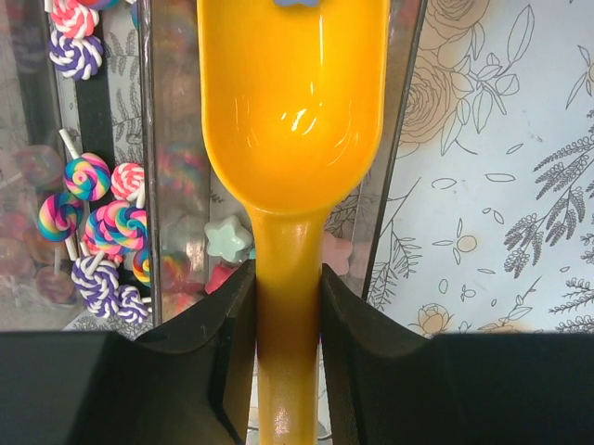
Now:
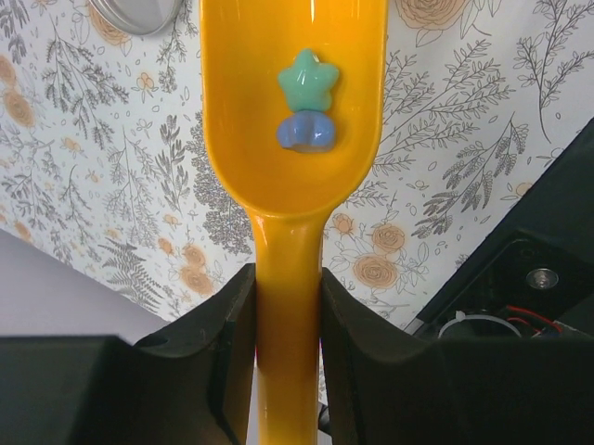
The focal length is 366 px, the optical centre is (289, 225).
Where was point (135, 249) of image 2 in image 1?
out of view
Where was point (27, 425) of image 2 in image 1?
on the gripper
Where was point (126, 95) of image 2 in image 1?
out of view
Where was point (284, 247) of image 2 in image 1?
moved
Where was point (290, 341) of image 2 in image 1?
moved
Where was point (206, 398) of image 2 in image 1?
on the gripper
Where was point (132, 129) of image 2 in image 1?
out of view
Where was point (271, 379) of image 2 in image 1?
moved
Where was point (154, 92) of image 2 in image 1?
out of view
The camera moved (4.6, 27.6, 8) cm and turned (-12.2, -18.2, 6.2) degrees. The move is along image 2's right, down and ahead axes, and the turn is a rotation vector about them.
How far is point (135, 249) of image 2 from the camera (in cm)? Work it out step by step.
In image 1: out of view, so can't triangulate
Depth ≈ 45.2 cm
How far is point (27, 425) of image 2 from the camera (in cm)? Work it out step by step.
In image 1: it moves with the camera, so can't triangulate
Depth ≈ 2.9 cm
